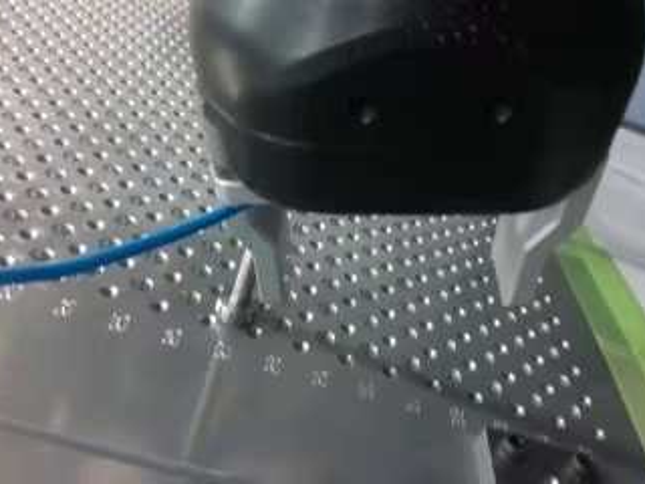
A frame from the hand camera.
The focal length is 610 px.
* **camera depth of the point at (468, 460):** 9.1 in.
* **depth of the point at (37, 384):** 7.9 in.
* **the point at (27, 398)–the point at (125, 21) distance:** 15.3 in.
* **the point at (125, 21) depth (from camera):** 19.9 in.
